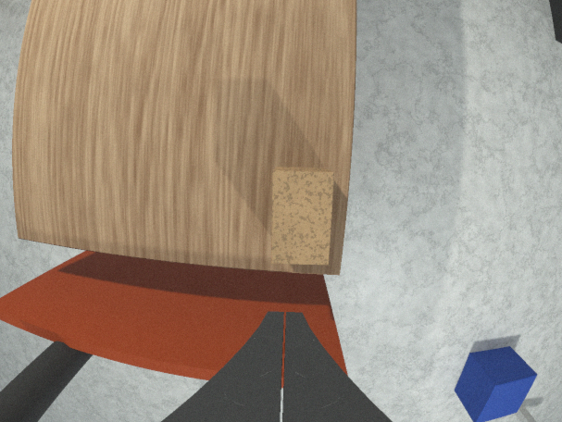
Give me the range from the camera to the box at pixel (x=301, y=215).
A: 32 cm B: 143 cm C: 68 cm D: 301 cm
A
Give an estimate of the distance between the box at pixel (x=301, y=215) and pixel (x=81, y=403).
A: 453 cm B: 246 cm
B
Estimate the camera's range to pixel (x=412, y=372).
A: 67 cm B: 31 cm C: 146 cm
C
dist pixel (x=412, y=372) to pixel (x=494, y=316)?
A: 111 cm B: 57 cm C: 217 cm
B
